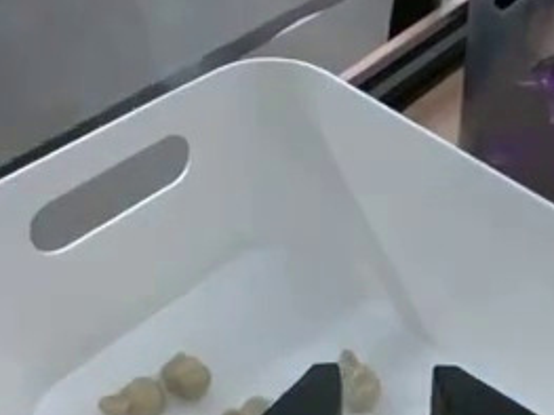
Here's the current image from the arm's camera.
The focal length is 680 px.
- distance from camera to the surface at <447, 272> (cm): 21
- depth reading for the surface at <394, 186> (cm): 21
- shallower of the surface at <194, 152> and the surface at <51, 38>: surface at <194, 152>
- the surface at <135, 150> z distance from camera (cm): 21
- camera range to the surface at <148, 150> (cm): 23
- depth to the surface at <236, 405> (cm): 22
